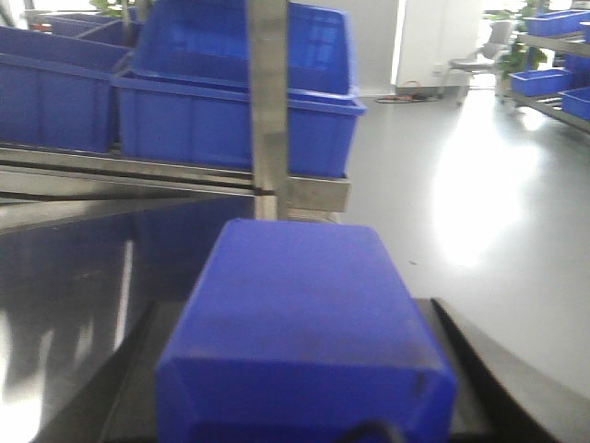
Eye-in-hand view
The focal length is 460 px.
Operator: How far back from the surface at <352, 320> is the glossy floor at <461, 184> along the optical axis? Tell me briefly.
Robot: It's 2.650 m deeper.
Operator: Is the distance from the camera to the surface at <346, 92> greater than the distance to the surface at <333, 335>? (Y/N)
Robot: Y
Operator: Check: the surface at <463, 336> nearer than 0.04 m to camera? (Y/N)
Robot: N
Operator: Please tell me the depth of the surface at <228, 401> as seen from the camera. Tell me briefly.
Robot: 0.069 m, roughly.
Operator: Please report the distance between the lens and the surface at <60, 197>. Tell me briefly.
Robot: Depth: 0.827 m.
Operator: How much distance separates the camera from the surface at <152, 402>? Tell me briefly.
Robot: It's about 0.082 m away.
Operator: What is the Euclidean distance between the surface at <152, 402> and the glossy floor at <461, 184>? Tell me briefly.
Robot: About 2.844 m, straight-line.
